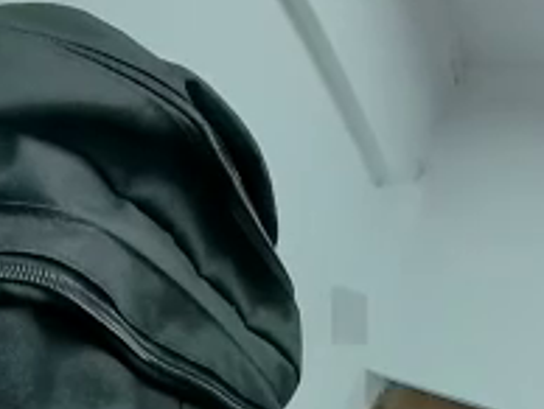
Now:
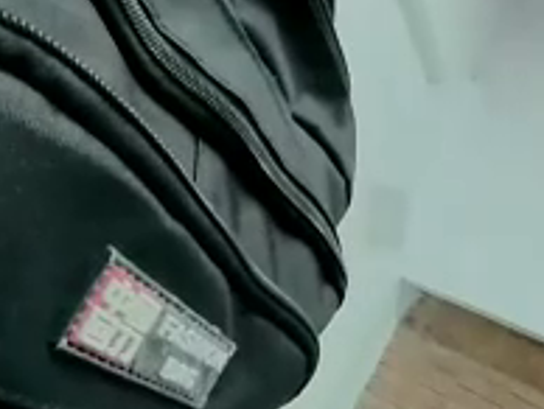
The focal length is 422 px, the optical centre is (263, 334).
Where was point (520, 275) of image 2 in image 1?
[478, 358]
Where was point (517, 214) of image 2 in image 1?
[469, 301]
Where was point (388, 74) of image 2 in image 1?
[339, 185]
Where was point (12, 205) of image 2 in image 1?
out of view
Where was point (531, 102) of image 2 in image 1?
[473, 194]
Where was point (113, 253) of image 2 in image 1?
out of view
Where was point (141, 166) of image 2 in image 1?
out of view
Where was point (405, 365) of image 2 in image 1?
out of view
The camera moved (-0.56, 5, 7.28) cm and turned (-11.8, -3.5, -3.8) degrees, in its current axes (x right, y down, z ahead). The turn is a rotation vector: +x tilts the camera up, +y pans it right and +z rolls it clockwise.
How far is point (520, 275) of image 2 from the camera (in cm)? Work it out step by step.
In image 1: (478, 358)
Lens distortion: too large to triangulate
Depth ≈ 126.4 cm
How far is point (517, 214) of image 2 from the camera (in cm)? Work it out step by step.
In image 1: (469, 301)
Lens distortion: too large to triangulate
Depth ≈ 129.6 cm
